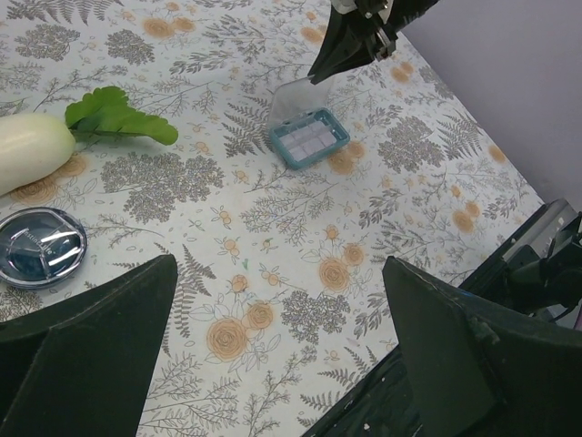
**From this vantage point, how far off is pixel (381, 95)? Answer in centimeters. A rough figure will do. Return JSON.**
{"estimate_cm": 62}

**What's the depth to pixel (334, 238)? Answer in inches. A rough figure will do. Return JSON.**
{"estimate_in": 18}

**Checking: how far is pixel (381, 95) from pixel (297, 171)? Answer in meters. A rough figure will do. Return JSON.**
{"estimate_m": 0.26}

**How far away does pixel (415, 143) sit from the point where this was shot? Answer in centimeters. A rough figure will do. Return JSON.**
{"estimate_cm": 59}

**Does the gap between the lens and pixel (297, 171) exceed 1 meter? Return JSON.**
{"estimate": false}

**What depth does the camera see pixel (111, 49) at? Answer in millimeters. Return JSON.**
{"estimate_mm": 447}

